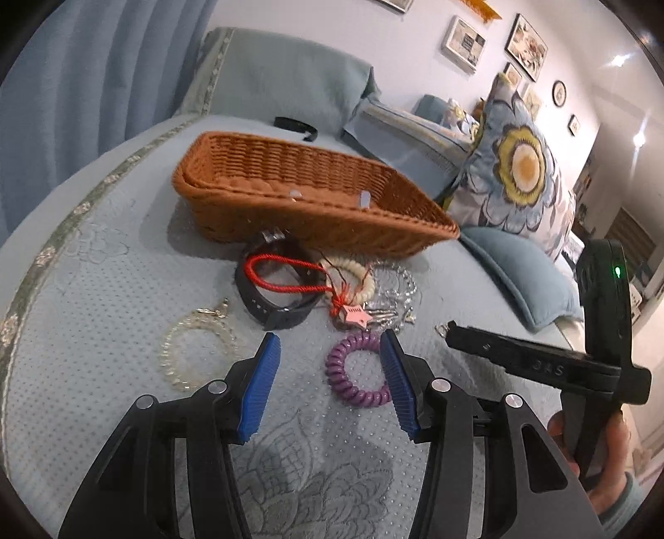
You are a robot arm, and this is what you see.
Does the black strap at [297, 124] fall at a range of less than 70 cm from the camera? Nope.
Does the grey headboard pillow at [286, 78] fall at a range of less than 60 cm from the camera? Nope.
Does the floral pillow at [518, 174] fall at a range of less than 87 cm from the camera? Yep.
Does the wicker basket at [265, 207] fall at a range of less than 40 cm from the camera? Yep.
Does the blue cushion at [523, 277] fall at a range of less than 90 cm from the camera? Yep.
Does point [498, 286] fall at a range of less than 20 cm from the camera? Nope.
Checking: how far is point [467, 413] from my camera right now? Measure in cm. Around 6.0 cm.
